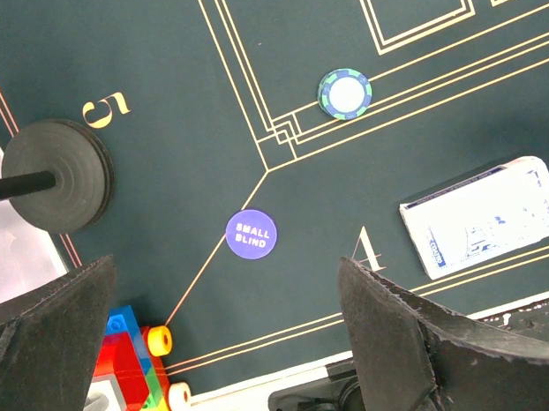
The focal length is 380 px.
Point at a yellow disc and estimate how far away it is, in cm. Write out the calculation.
Position in the image: (158, 338)
Endpoints: (159, 326), (159, 356)
Apparent size = 356 - 326 = 30 px
Actual size ~ 2.8 cm
Distance from the camera = focal length * actual size / apparent size = 380 * 2.8 / 30 = 35.5 cm
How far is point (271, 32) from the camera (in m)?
0.32
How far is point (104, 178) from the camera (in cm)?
34.8
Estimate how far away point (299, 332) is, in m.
0.37
